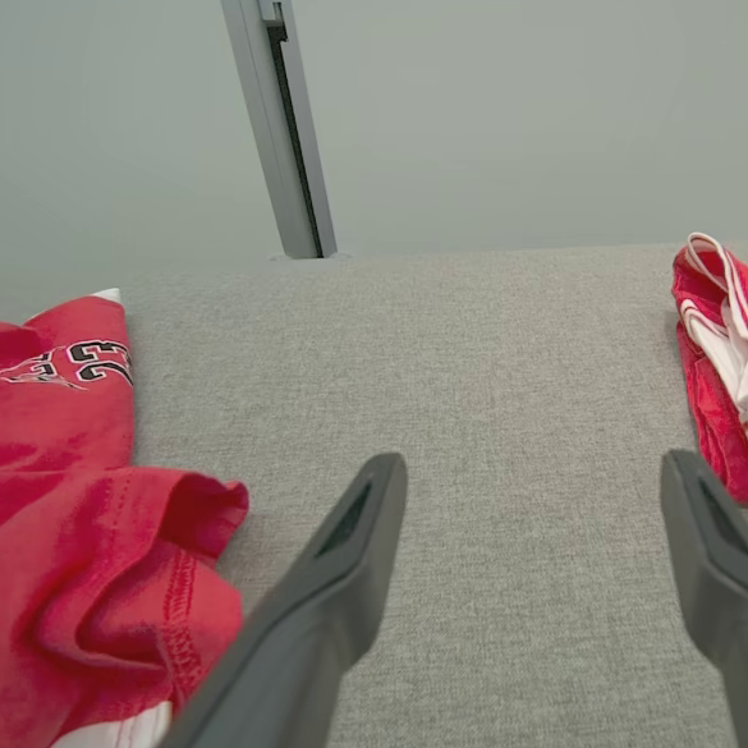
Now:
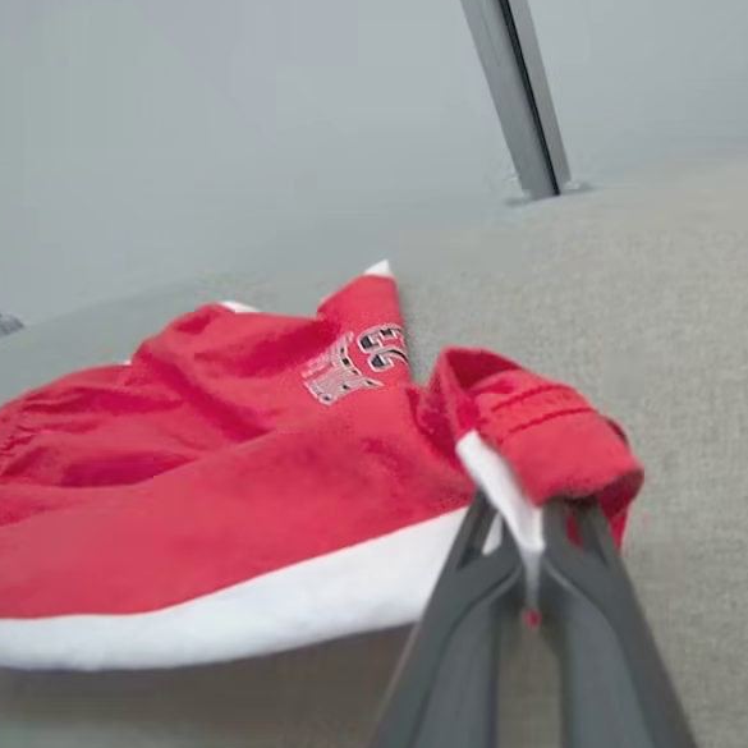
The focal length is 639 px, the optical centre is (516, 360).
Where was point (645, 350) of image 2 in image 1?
[403, 394]
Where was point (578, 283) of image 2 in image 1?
[340, 332]
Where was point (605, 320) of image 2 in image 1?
[366, 366]
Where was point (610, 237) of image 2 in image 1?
[374, 296]
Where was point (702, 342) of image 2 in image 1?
[456, 389]
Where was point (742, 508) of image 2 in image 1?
[487, 527]
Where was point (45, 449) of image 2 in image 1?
out of view
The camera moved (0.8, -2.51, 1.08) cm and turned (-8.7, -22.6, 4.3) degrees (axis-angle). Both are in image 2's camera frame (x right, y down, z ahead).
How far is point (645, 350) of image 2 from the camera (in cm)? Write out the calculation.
Same point in image 1: (403, 394)
Lens distortion: small
With the camera's turn undone = (403, 394) rotated by (8.7, 22.6, -4.3) degrees = (658, 294)
Parallax in y = 294 - 350 = -56 px
Pixels from centre = 294 - 360 = -66 px
Depth = (focal length · move down - pixels from centre · move ahead) / parallax = (639 · (-2.51) - (-66) · 1.08) / (-56) = (-1603.89 - (-71.28)) / (-56) = -1532.61 / (-56) = 27.4 cm
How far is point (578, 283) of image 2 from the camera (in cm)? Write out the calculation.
Same point in image 1: (340, 332)
Lens distortion: small
With the camera's turn undone = (340, 332) rotated by (8.7, 22.6, -4.3) degrees = (591, 238)
Parallax in y = 238 - 283 = -45 px
Pixels from centre = 238 - 360 = -122 px
Depth = (focal length · move down - pixels from centre · move ahead) / parallax = (639 · (-2.51) - (-122) · 1.08) / (-45) = (-1603.89 - (-131.76)) / (-45) = -1472.13 / (-45) = 32.7 cm
